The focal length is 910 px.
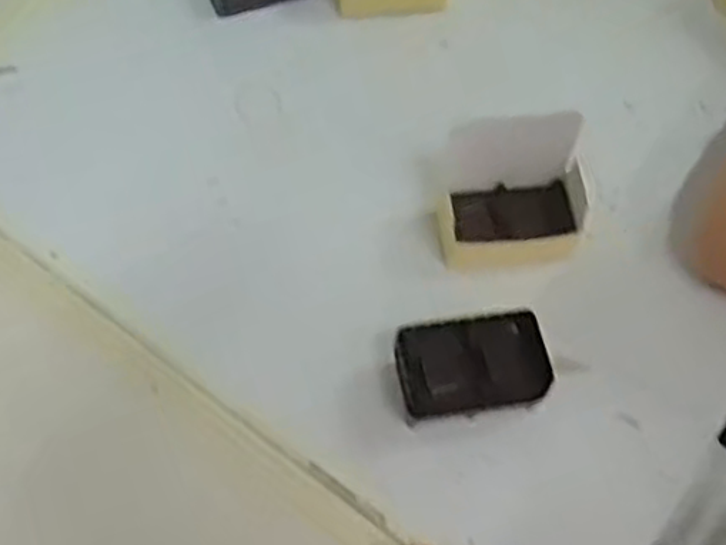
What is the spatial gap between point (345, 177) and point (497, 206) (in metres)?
0.119

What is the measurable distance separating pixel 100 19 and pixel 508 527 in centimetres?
53.7

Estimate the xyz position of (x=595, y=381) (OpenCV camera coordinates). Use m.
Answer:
(0.162, 0.076, 0.647)

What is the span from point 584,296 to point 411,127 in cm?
19.1

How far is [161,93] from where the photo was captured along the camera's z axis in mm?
752

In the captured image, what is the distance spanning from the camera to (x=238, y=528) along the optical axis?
0.579m

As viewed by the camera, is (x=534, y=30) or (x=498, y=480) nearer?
(x=498, y=480)

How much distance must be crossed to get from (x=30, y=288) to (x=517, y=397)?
35.0 centimetres

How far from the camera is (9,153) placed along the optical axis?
710 millimetres

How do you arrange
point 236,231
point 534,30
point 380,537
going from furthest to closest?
1. point 534,30
2. point 236,231
3. point 380,537

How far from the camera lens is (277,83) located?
29.87 inches

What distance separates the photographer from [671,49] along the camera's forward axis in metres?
0.782

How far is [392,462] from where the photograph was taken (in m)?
0.612

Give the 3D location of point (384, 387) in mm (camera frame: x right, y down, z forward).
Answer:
(14, 79, 634)

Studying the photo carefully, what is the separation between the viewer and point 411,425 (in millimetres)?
623

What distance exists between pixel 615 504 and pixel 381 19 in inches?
17.52

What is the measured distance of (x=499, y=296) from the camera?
673 mm

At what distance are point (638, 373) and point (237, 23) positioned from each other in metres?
0.437

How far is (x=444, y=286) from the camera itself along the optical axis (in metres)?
0.680

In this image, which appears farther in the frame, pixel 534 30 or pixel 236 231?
pixel 534 30

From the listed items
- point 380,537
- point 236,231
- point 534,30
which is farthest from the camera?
point 534,30

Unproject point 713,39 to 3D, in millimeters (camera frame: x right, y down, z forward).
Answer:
(300, -200, 795)

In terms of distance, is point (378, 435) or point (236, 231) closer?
point (378, 435)
